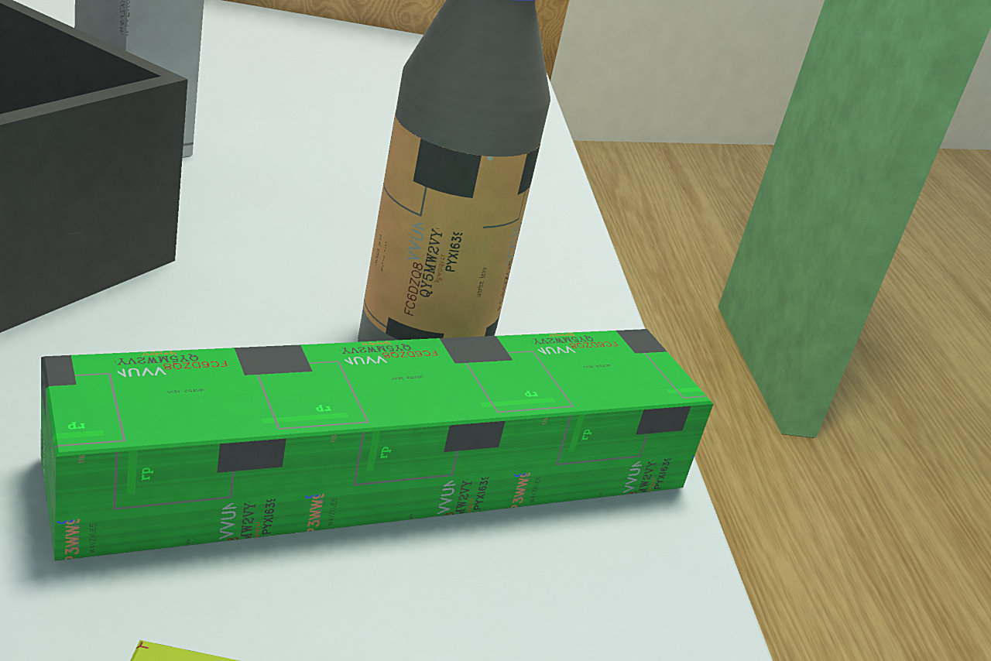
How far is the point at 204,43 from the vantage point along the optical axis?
2.196 ft

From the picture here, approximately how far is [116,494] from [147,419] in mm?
21

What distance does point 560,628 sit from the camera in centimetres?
32.5

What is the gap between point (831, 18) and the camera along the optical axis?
220.5 centimetres

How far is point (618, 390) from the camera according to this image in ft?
1.208

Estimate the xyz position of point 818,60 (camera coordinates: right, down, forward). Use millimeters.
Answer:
(625, -522, 2236)

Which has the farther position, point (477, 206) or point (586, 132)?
point (586, 132)

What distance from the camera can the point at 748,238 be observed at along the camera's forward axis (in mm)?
2471

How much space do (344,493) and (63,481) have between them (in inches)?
3.05

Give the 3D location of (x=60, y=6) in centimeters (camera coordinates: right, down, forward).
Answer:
(-25.4, -18.9, 67.4)

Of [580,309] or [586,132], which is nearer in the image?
[580,309]

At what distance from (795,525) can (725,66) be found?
5.973 ft

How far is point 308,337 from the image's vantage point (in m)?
0.426

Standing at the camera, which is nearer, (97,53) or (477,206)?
(477,206)

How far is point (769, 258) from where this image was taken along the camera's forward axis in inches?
92.52

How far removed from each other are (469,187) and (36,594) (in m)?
0.177

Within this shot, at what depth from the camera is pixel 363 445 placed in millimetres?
326
